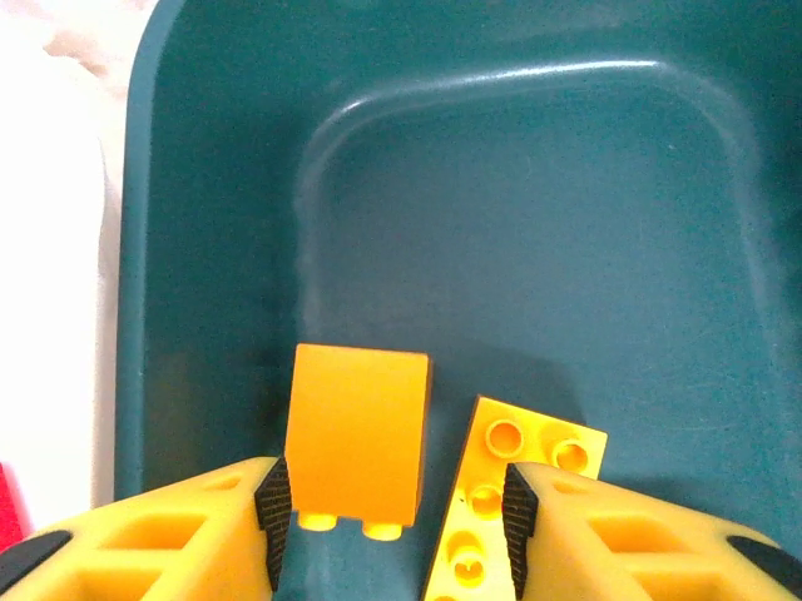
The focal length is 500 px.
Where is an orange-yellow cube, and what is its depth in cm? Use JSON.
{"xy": [360, 400], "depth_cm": 11.7}
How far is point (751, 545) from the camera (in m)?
0.06
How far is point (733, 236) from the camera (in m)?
0.15
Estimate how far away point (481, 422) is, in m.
0.13
